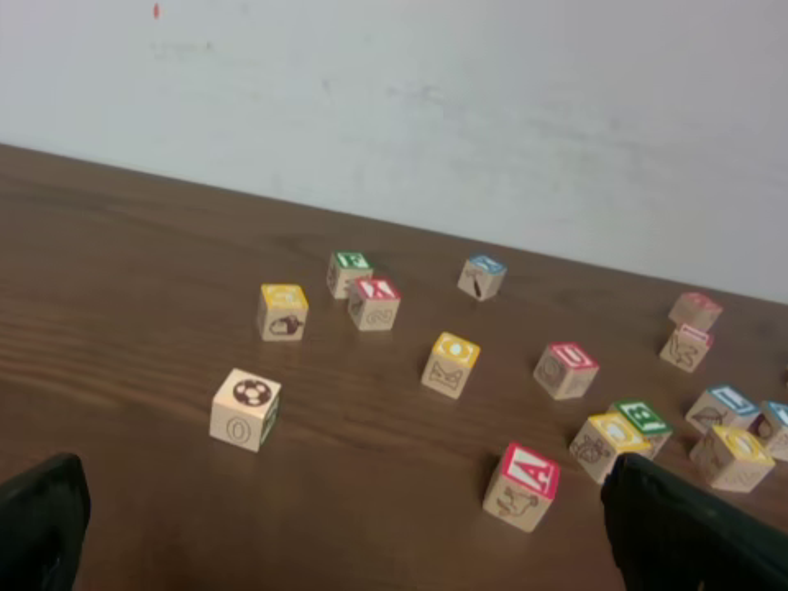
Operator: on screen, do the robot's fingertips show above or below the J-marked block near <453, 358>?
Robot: below
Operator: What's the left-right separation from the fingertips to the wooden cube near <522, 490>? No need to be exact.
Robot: right: 10 cm
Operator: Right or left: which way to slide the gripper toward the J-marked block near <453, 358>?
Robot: right
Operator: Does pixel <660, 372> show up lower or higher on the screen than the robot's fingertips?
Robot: higher
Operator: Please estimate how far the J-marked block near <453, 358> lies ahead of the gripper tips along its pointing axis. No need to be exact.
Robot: 24 cm
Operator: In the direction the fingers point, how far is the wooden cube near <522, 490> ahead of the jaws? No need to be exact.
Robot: 14 cm
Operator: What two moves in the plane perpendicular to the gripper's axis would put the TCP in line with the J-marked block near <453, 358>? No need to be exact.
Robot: right: 8 cm; down: 13 cm
